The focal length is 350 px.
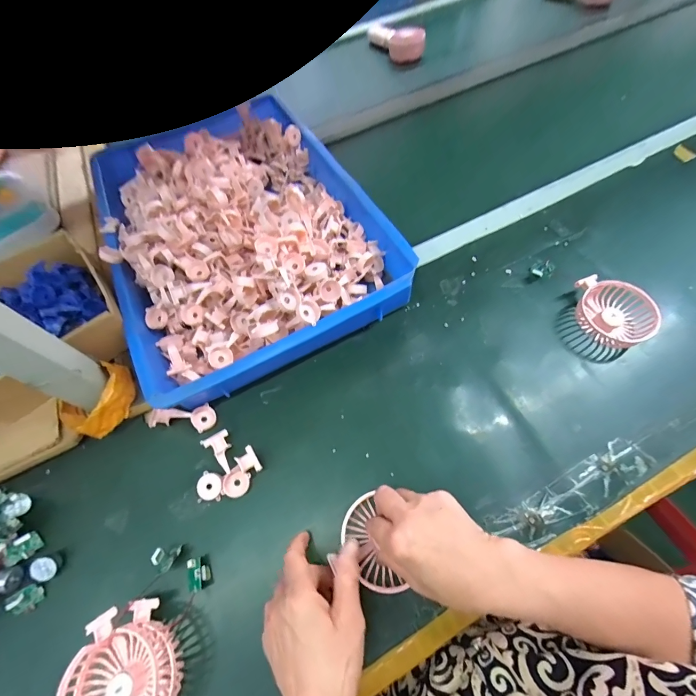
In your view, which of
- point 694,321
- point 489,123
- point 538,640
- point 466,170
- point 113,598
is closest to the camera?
point 538,640

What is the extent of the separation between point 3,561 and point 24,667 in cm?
10.6

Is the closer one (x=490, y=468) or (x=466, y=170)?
(x=490, y=468)

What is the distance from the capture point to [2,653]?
0.359m

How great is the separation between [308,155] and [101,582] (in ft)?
2.205

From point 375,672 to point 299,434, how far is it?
247 millimetres

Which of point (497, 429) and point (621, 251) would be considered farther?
point (621, 251)

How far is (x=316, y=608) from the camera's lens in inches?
11.41

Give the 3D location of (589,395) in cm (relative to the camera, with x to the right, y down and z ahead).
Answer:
(29.6, 5.8, 42.9)

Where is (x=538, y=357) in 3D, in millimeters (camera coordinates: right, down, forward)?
(251, 13, 461)

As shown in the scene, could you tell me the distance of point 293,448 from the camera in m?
0.452

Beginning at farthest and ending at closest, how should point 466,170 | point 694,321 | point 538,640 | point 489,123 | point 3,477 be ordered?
point 466,170
point 489,123
point 694,321
point 3,477
point 538,640

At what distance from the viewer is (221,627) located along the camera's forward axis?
1.233 feet

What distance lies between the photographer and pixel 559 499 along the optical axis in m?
0.385

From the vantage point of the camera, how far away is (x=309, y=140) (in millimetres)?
603

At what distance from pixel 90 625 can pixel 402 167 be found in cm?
229.9

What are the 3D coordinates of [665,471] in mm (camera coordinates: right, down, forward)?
(354, 137, 390)

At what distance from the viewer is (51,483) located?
42.7 centimetres

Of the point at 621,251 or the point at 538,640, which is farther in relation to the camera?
the point at 621,251

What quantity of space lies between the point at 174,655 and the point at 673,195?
106.9 centimetres

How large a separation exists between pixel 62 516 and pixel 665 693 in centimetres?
56.0

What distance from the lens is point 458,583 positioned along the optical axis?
0.278 m

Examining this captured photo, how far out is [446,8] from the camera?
101.3cm
